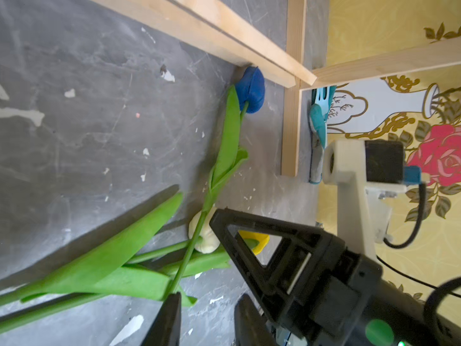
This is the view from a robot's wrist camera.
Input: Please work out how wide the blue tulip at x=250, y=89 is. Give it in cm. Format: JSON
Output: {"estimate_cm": 3.1}
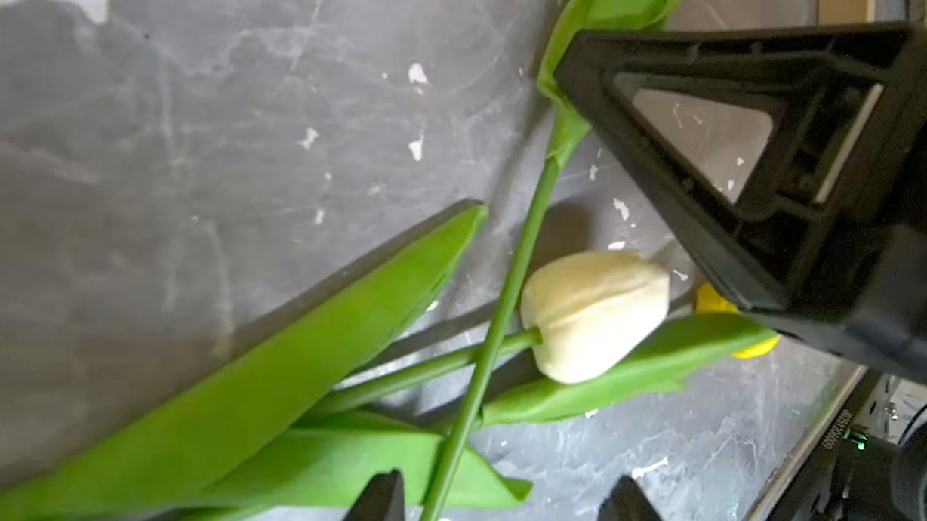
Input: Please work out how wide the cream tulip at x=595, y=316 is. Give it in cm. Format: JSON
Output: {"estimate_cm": 4.3}
